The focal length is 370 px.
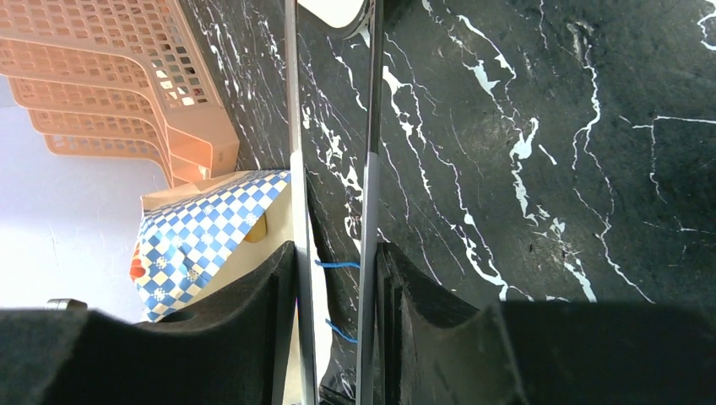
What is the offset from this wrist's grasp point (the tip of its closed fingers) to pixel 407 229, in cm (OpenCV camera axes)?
(4.4, -0.1, 11.9)

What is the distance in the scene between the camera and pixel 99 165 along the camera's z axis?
0.800 meters

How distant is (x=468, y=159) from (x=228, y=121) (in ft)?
1.512

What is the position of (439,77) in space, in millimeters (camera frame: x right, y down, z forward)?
(44, -71, 200)

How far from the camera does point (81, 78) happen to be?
58.2cm

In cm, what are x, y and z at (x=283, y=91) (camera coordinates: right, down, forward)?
(-7.7, -11.7, 37.3)

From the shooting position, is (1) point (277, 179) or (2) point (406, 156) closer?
(2) point (406, 156)

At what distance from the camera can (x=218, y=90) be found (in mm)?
572

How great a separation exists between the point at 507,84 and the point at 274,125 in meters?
0.303

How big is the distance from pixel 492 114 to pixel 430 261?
11.5 centimetres

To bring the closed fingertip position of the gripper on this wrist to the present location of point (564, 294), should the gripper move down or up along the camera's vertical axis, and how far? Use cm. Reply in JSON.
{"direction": "down", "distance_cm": 2.6}

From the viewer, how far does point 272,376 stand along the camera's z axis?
9.4cm

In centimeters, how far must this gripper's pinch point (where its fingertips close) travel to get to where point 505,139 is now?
9.8

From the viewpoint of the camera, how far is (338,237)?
37.1 centimetres

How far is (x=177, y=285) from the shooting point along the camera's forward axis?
1.268ft

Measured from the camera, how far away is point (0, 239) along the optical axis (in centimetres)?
69.8

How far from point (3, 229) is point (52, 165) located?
0.151 m

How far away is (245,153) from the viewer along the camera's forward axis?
0.553 meters

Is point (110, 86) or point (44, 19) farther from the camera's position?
point (110, 86)

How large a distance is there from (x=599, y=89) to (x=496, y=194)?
0.228 feet

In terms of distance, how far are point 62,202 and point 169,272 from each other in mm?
559

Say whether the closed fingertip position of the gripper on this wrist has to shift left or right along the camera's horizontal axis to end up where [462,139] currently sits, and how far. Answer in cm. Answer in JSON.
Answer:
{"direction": "right", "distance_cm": 6.5}

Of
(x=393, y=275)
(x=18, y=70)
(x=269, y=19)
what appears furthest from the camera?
(x=18, y=70)

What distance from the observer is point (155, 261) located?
1.281ft

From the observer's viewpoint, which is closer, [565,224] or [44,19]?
[565,224]

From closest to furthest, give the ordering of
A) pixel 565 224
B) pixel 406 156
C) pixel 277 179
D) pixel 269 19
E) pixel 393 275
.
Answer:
pixel 393 275 < pixel 565 224 < pixel 406 156 < pixel 269 19 < pixel 277 179

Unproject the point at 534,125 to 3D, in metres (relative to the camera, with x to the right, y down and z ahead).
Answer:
(0.079, -0.036, 0.163)
